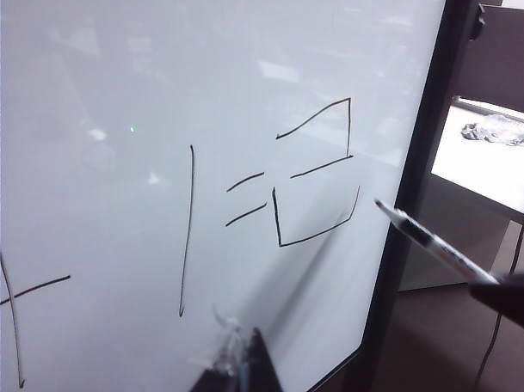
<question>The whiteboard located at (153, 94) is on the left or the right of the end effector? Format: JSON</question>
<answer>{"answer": "left"}</answer>
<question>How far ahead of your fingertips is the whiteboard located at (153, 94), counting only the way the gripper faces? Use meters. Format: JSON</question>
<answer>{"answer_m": 0.132}</answer>
